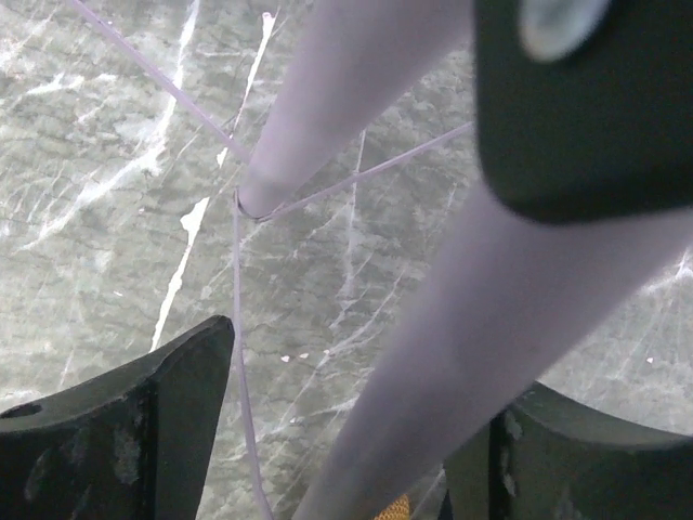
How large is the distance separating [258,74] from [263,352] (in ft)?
0.514

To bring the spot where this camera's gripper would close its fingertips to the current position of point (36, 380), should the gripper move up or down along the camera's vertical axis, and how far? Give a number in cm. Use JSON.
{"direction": "down", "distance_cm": 4.1}

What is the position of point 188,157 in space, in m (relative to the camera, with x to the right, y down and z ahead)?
(-0.085, -0.055, 0.253)

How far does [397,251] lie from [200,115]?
13.7 centimetres

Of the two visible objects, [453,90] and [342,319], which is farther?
[453,90]

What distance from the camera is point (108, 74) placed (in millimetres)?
242

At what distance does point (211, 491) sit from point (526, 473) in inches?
9.11

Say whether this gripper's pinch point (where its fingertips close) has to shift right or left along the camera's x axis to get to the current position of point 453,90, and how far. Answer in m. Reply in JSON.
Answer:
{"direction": "right", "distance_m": 0.074}

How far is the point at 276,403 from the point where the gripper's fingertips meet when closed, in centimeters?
13.5

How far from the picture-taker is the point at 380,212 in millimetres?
284

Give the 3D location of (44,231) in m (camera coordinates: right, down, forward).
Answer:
(-0.150, -0.014, 0.231)

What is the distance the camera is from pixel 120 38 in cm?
24.4

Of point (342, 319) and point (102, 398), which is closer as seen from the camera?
point (102, 398)

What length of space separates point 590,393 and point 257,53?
1.034 ft

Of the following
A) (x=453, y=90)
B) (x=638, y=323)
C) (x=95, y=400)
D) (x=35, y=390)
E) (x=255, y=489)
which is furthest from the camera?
(x=638, y=323)

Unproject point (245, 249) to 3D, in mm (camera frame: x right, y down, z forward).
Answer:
(-56, -6, 260)

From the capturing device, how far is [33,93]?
0.231 m

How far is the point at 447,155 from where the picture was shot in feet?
0.981

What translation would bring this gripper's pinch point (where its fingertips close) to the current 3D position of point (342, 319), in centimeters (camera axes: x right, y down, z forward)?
(0.3, 1.6, 12.6)

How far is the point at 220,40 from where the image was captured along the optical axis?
25.9 centimetres

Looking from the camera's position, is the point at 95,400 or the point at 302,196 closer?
the point at 95,400

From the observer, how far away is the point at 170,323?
24.8cm

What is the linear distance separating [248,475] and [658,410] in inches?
11.97

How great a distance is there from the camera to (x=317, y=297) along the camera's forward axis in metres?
0.272

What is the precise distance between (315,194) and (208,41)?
0.333 ft

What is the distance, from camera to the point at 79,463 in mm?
63

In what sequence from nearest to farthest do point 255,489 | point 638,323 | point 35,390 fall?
point 35,390, point 255,489, point 638,323
